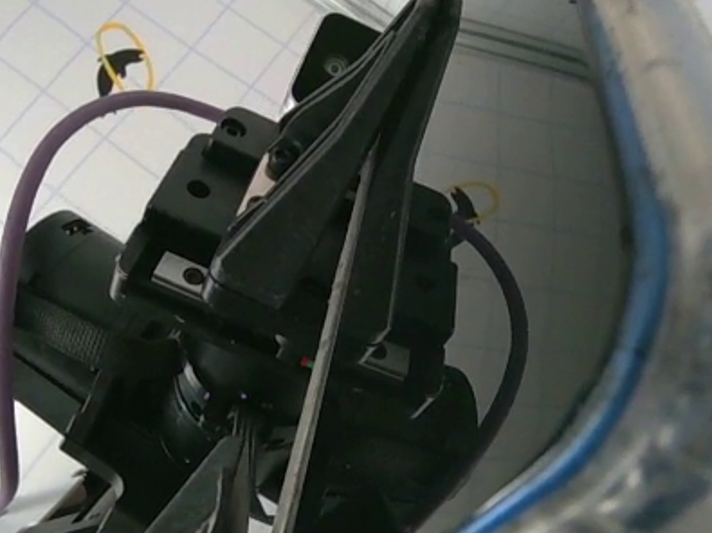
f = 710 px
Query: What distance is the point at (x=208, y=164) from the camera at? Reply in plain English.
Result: It's 204 millimeters away.
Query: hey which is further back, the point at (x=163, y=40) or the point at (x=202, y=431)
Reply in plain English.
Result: It would be the point at (x=163, y=40).
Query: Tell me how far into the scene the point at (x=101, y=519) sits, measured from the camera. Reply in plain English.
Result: 264 millimeters or so.
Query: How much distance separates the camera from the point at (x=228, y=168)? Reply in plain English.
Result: The camera is 206 millimeters from the point at (x=228, y=168).
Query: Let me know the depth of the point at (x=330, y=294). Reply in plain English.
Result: It's 171 millimeters away.
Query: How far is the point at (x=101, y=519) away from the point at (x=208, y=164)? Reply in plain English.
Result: About 147 millimeters, straight-line.
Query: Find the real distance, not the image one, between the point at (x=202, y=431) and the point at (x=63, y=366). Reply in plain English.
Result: Straight line: 57 millimeters.
